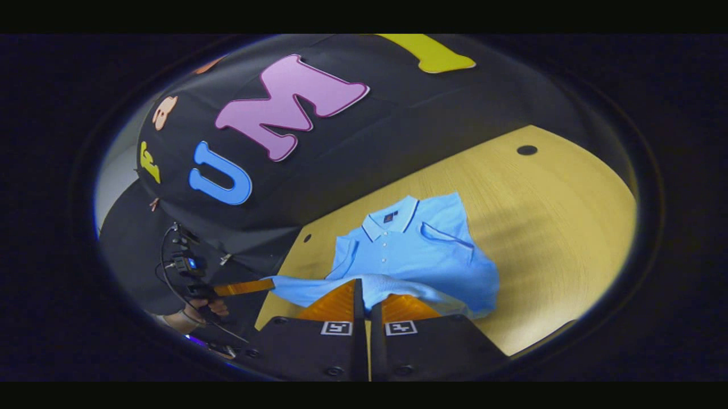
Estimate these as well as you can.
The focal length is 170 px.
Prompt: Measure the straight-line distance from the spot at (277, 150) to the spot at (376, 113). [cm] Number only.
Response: 29

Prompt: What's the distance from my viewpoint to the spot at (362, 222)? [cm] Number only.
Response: 51

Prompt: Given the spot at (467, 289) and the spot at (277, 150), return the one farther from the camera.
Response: spot at (277, 150)

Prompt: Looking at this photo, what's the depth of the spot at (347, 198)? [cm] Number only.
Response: 61

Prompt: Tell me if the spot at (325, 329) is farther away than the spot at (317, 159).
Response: no

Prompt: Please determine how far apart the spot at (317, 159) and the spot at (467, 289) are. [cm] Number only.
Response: 51

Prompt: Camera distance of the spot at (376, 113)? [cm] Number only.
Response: 35

